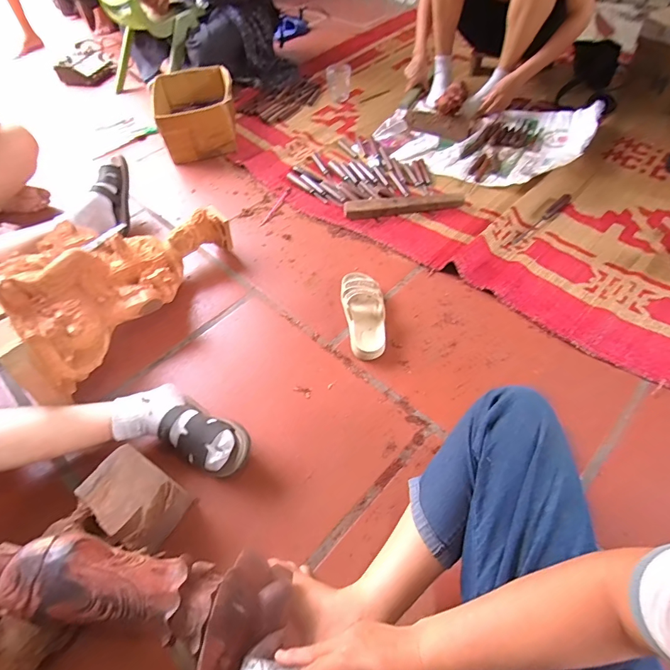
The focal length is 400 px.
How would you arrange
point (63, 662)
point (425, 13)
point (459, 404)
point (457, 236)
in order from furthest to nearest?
point (425, 13) → point (457, 236) → point (459, 404) → point (63, 662)

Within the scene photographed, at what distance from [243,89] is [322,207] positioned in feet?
2.603

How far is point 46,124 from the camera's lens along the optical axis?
1500 mm

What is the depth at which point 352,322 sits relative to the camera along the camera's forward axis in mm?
857

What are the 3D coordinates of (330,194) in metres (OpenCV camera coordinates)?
(-0.012, -0.403, 1.159)

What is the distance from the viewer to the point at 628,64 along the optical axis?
1.404 metres

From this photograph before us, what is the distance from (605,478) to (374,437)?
40.5cm

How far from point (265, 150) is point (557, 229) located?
0.911 meters

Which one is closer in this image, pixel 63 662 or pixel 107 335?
pixel 63 662

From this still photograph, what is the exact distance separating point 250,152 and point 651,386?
1242 mm

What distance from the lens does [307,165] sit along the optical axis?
1.258m

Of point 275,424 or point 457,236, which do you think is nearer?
point 275,424

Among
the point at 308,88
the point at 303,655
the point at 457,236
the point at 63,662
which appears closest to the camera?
the point at 303,655

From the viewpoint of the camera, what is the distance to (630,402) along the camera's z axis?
2.438ft

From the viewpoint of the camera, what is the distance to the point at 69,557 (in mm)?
490

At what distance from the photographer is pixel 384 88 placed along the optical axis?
5.286 ft

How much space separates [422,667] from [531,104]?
164.6cm

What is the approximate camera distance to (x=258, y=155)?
4.273 feet

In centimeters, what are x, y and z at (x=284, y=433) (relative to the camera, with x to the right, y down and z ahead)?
(-9.3, 18.1, 74.4)

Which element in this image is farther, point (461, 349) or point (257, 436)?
point (461, 349)

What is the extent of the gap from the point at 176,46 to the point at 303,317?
1.177m

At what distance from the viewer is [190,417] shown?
26.98 inches

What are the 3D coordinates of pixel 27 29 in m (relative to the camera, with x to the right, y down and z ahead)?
(-1.430, -1.421, 1.878)
